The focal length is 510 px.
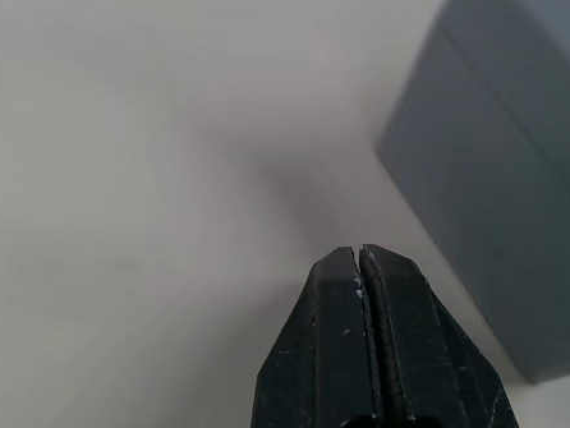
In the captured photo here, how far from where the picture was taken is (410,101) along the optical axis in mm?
112

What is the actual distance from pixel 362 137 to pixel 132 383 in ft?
0.259

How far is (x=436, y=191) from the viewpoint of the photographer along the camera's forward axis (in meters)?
0.114

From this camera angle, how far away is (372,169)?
0.126 meters

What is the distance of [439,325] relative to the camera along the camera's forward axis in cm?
6.6

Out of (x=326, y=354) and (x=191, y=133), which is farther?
(x=191, y=133)

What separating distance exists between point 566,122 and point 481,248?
36 millimetres

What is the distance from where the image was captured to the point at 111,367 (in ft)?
0.305

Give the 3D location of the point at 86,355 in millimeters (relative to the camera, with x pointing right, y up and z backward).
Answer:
(-36, -26, -94)

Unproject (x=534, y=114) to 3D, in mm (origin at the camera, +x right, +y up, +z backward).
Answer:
(42, 17, -83)

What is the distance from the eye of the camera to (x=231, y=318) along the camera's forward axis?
0.100m

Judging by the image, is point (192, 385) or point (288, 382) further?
point (192, 385)

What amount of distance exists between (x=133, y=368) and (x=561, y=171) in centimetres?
8.3

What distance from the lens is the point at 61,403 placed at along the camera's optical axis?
89 mm

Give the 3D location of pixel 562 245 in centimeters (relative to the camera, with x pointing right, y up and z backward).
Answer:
(4.9, -0.6, -8.5)

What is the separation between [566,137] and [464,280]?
0.150ft

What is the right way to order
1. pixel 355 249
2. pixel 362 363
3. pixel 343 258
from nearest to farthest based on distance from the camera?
1. pixel 362 363
2. pixel 343 258
3. pixel 355 249

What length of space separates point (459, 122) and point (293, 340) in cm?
5.8

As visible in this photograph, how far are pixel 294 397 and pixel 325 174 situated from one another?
7.1 cm

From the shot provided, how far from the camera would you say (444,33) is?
0.096 metres

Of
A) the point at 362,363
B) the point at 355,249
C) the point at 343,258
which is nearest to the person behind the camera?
the point at 362,363

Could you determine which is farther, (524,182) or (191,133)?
(191,133)

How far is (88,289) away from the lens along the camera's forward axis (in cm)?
10.0
